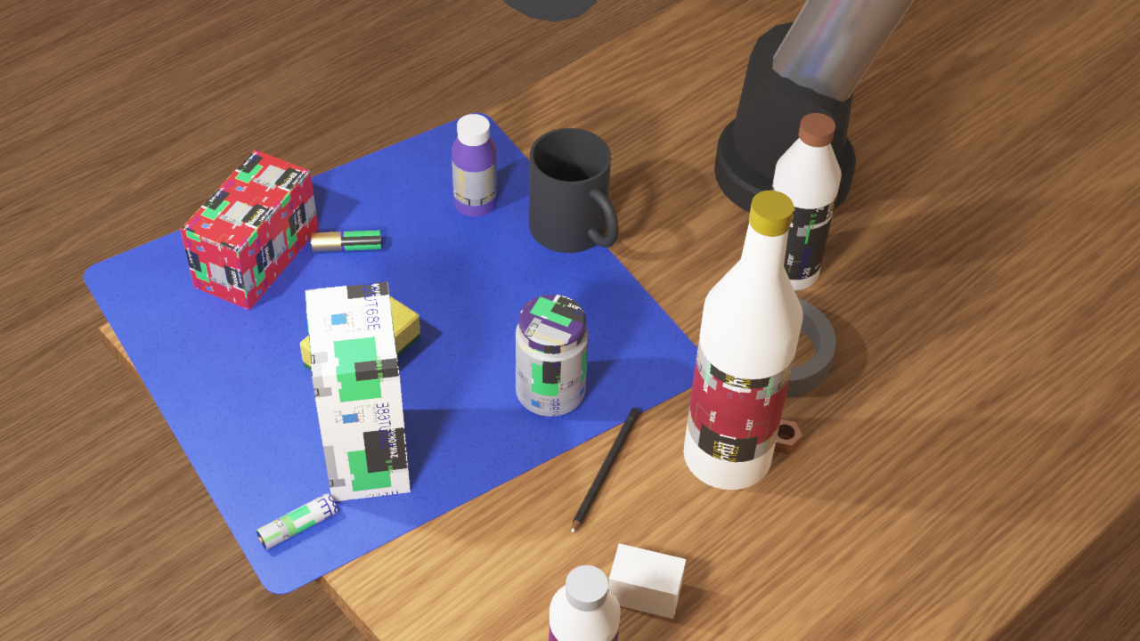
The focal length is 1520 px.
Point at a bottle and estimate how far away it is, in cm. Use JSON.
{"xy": [745, 356], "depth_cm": 114.7}
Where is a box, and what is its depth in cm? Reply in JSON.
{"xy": [250, 229], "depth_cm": 135.2}
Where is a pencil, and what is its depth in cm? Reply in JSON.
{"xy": [605, 468], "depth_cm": 128.0}
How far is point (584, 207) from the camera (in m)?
1.410
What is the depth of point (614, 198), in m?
1.505
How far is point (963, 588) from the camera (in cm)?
122.4
